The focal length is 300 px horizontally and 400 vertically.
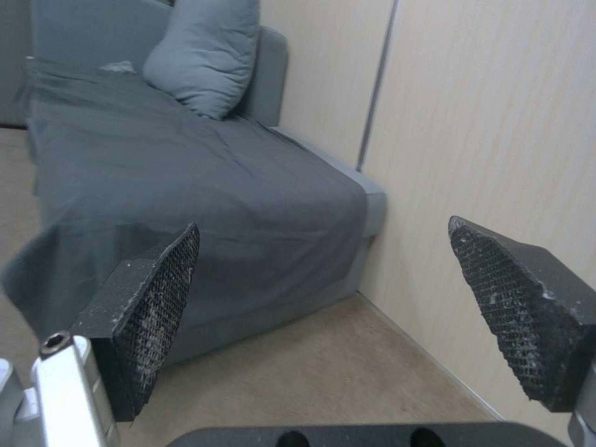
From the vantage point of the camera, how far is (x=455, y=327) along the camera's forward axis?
2.546ft

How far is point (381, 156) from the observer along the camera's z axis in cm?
91.0

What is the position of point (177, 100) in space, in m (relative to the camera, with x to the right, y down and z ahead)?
(-0.466, -0.346, 1.141)

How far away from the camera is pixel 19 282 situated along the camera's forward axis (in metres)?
0.408

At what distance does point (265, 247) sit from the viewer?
636 mm

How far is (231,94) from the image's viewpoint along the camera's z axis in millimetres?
1143

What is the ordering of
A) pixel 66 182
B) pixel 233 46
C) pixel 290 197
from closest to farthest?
1. pixel 66 182
2. pixel 290 197
3. pixel 233 46

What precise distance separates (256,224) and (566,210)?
609 mm

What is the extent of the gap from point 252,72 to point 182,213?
821 mm

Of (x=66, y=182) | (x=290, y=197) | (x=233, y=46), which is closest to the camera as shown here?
(x=66, y=182)

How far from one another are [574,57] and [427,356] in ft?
1.996

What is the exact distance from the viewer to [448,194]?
2.494 feet

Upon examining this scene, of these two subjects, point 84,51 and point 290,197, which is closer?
point 290,197

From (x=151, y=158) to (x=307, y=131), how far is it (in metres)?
0.669

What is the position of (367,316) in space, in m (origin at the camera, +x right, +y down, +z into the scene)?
(0.209, 0.220, 0.926)

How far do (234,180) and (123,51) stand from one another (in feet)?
3.850

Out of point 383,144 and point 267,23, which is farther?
point 267,23

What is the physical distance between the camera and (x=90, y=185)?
471mm

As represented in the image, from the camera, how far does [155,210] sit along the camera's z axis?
48.5cm

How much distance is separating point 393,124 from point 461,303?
40.7 cm

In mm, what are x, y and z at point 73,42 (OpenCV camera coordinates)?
(-989, -585, 1301)

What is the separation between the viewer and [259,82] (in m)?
1.230

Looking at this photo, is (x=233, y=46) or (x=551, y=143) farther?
(x=233, y=46)
